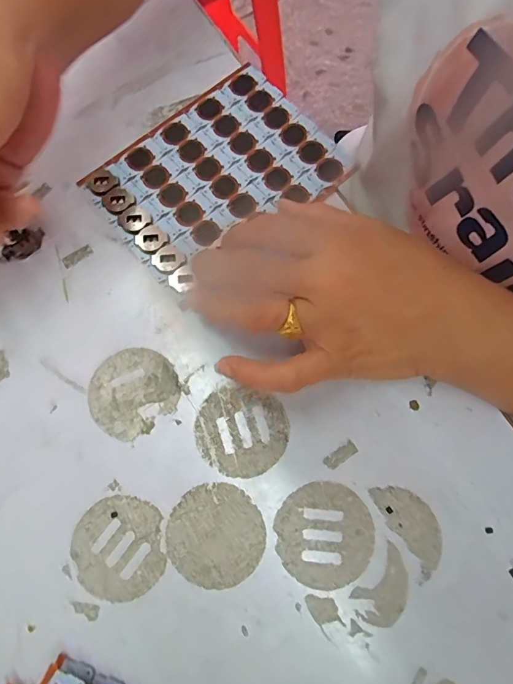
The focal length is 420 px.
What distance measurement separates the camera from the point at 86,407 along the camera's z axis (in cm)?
25.5

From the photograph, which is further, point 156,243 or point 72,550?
point 156,243

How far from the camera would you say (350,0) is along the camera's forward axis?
1292 mm

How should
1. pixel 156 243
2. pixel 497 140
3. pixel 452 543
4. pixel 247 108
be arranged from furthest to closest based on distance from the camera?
pixel 247 108, pixel 156 243, pixel 452 543, pixel 497 140

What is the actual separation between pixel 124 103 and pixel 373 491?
1.012 ft

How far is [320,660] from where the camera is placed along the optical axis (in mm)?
217

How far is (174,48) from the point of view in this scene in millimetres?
319

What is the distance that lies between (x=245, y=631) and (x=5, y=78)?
0.981ft

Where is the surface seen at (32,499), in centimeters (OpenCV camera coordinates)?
(-12.9, 9.1, 24.4)

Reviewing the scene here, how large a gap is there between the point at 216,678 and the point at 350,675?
0.070 metres

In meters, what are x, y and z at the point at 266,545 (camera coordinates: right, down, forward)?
(0.006, 0.112, 0.231)

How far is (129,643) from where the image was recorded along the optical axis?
0.728 feet

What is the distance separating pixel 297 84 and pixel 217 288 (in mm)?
1274

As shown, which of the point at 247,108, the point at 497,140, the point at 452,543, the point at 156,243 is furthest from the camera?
the point at 247,108

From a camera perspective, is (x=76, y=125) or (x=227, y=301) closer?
(x=227, y=301)

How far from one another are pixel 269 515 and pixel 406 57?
0.263 meters

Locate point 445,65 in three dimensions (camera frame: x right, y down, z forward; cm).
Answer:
(8.9, -13.0, 20.2)

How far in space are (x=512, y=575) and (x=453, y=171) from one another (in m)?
0.216

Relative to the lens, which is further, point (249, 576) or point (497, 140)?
point (249, 576)

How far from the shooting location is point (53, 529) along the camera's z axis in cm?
24.0

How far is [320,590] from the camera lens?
224 millimetres

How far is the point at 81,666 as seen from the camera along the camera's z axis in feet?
0.716

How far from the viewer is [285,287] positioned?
21.9 centimetres
